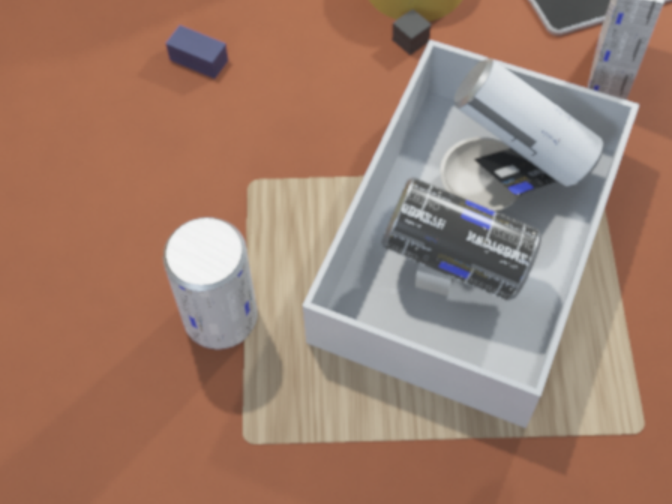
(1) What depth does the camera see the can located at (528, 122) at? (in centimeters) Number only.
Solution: 89.6
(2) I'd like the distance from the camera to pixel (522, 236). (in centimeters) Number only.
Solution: 85.1
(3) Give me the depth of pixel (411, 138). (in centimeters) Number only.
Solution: 100.4
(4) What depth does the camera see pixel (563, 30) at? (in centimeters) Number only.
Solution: 106.2
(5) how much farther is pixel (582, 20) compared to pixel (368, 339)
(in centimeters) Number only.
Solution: 22.2
